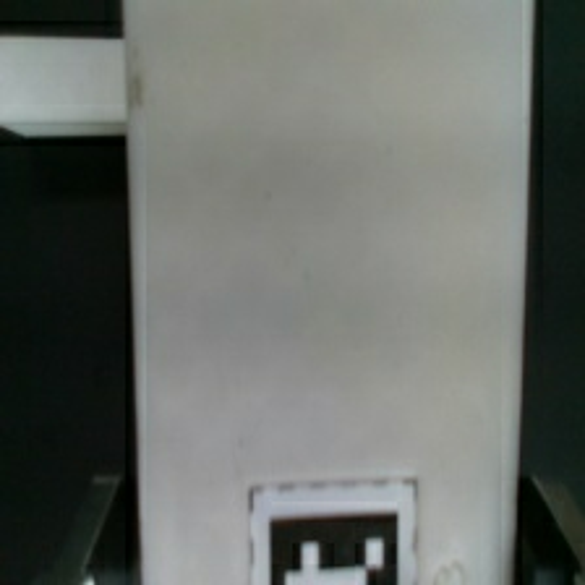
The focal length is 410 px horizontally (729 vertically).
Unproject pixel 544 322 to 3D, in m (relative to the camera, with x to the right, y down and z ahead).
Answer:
(0.156, 0.012, 0.261)

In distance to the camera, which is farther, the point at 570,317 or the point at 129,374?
the point at 570,317

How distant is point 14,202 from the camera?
20.6cm

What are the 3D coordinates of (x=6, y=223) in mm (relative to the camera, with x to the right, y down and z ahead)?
(-145, -18, 206)

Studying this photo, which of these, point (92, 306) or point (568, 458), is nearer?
point (92, 306)

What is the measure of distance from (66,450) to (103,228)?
0.069 meters

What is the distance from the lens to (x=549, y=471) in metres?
0.267

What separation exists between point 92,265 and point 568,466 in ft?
0.973

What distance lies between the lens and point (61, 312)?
0.213 m

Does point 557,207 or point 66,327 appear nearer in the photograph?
point 66,327

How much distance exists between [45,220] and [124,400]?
0.211 ft

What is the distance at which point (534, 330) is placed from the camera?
260 mm

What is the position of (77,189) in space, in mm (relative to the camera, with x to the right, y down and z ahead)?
(-111, -28, 210)

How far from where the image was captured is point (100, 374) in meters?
0.218

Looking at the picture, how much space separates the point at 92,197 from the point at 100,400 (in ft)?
0.198

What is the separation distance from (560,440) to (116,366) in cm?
27.2

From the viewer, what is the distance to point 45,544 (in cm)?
22.0

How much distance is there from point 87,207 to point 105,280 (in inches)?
0.89

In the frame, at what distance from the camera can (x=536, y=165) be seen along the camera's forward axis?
0.828ft

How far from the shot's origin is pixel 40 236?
0.209m

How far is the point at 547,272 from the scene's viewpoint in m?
0.259
